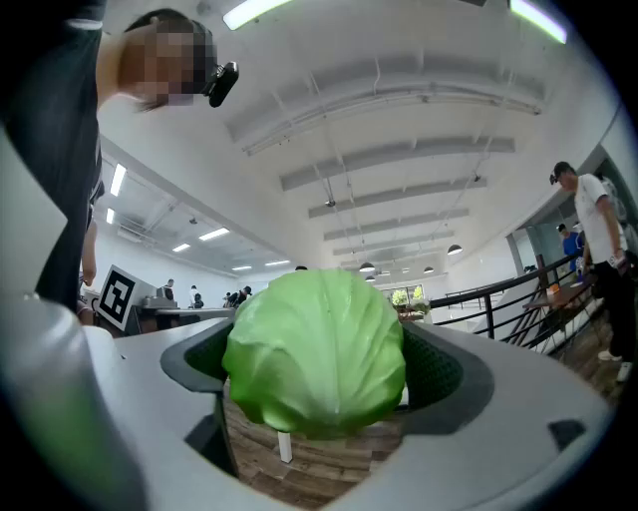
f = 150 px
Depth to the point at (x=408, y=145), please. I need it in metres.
About 2.264 m.
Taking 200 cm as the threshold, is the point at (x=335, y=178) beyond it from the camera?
Yes.
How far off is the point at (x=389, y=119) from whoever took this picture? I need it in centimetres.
About 181.7 cm.
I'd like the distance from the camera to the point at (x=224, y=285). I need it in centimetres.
About 702.4 cm.
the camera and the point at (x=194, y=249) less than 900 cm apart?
Yes.
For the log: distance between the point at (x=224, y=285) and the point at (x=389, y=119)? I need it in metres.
About 8.831 m.
